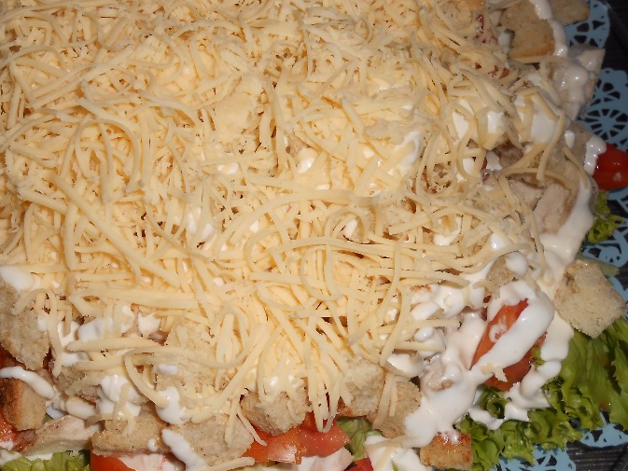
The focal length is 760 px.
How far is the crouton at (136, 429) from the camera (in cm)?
20.6
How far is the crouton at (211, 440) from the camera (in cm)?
21.4
